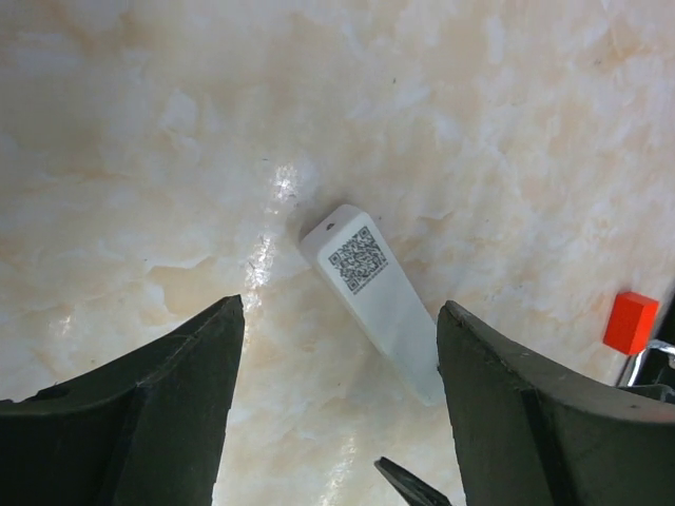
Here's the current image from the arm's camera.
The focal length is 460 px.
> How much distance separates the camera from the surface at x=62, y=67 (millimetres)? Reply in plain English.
Estimated at 167 mm.
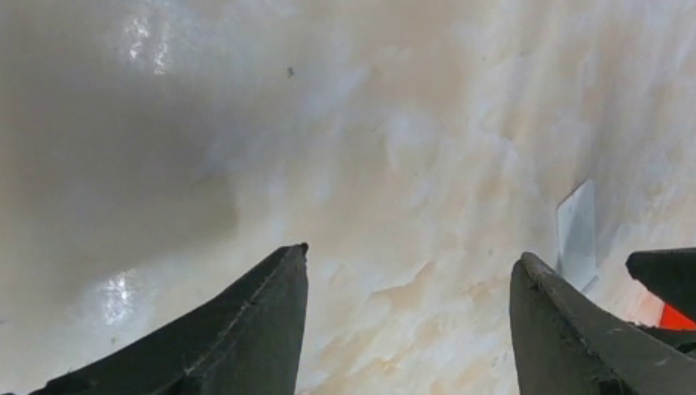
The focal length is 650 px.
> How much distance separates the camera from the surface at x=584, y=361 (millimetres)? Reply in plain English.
Estimated at 84 mm.
